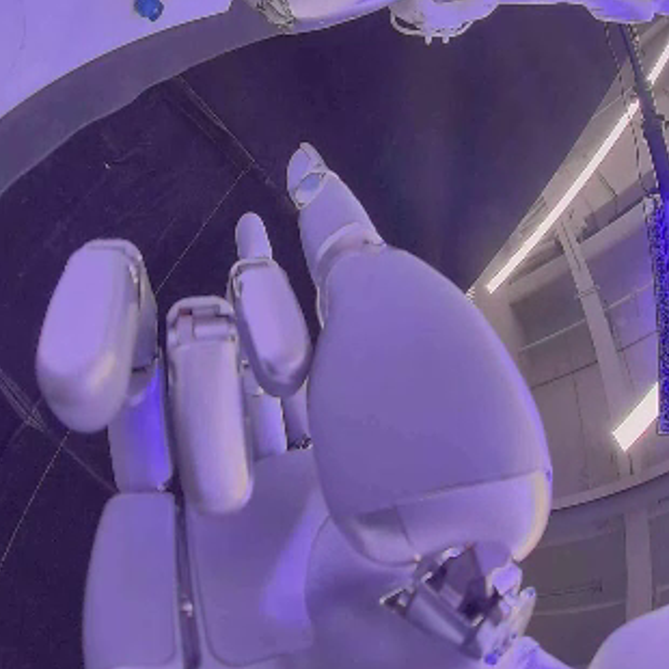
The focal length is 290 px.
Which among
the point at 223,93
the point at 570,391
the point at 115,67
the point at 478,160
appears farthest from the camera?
the point at 570,391

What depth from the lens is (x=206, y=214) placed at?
0.82 meters

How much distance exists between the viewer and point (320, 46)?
771 millimetres

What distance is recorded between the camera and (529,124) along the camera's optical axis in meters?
0.94

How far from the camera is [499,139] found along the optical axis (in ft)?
3.24

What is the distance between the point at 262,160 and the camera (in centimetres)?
100.2

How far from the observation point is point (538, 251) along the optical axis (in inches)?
94.30

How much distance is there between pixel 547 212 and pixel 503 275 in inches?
28.89

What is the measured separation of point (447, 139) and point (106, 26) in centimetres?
114.1

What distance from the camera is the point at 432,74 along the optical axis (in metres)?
0.84

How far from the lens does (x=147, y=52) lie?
8.75 inches

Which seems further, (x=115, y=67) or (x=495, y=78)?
(x=495, y=78)

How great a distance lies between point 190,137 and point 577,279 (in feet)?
9.36

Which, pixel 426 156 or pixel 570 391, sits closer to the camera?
pixel 426 156

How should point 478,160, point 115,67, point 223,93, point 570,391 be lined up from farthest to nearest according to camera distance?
1. point 570,391
2. point 478,160
3. point 223,93
4. point 115,67

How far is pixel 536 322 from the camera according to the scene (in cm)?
244.8

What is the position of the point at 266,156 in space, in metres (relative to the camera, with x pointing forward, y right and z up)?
(0.993, -0.260, 0.531)

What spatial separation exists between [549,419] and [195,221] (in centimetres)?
298.3

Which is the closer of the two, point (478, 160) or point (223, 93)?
point (223, 93)

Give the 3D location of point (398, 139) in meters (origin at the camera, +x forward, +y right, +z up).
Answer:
(0.985, 0.245, 0.587)

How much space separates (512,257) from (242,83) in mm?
2341

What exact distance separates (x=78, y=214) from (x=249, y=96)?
25.33 inches

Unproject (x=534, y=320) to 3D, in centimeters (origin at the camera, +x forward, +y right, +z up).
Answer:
(246.5, 193.6, 4.5)
